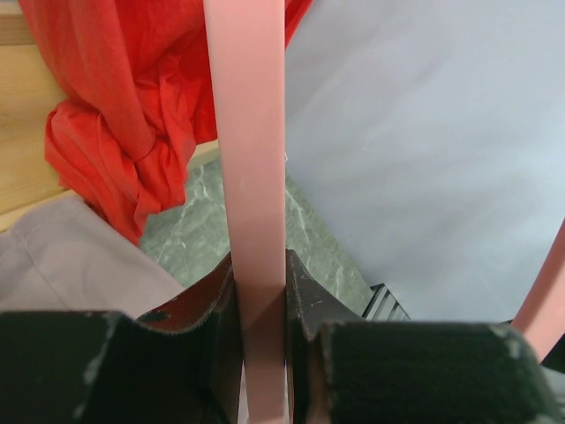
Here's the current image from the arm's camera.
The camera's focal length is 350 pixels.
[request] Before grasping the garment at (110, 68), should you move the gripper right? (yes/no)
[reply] no
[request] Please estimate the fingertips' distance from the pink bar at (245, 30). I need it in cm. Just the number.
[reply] 9
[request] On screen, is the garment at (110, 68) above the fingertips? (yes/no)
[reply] yes
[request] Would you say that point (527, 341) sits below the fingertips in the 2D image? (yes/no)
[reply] yes
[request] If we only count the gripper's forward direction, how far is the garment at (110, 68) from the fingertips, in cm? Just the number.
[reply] 18
